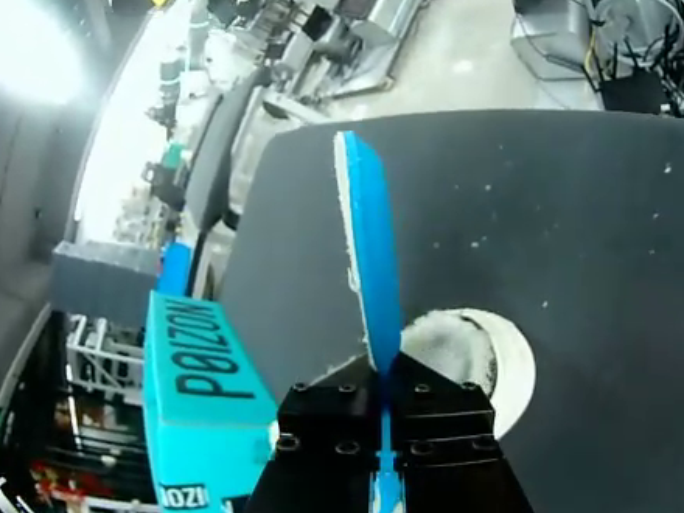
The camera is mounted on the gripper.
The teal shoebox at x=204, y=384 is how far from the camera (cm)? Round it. About 37 centimeters.
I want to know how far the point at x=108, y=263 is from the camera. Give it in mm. About 1446 millimeters.
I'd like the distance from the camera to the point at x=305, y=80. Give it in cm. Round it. About 274 centimeters.
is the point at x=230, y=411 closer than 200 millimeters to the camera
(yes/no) No.
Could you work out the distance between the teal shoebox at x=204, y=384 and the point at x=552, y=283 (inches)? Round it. About 15 inches.
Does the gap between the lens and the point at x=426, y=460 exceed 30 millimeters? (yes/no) Yes.
